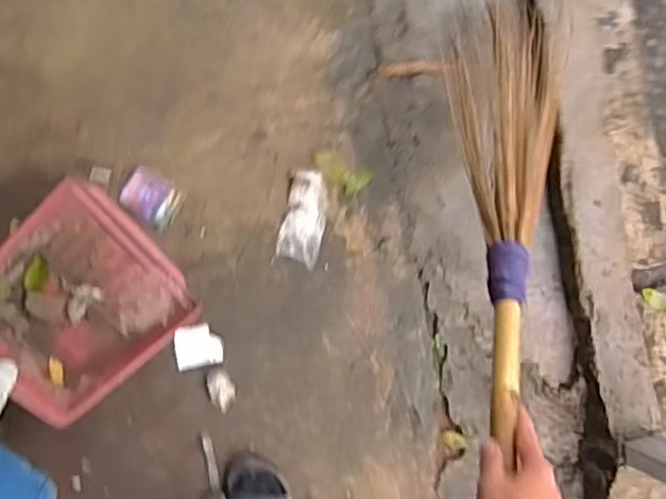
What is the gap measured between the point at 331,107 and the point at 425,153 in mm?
189

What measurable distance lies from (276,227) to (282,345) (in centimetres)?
20.2

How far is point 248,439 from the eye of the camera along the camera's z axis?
1134 millimetres

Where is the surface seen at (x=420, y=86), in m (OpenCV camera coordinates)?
(0.156, -0.292, 1.198)

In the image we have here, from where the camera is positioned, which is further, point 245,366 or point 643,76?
point 643,76

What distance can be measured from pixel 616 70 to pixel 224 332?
0.870 metres

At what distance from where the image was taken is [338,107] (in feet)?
3.794

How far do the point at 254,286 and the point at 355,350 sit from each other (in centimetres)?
20.9

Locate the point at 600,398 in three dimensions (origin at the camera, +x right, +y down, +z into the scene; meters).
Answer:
(0.457, 0.255, 1.149)

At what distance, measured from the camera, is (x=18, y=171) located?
3.568 ft

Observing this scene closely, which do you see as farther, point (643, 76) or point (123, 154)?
point (643, 76)

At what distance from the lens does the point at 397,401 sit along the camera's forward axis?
1171mm

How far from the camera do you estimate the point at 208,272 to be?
3.728 ft

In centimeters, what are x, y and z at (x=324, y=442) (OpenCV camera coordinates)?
(-1.5, 33.5, 116.0)

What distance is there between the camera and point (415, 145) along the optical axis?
3.867 ft

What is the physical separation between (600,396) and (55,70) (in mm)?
1067

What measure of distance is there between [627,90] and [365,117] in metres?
0.508

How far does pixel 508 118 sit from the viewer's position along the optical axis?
0.885 m

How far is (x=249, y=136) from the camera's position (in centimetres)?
114.3

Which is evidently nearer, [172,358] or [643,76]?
[172,358]

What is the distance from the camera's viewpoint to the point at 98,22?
1100 mm
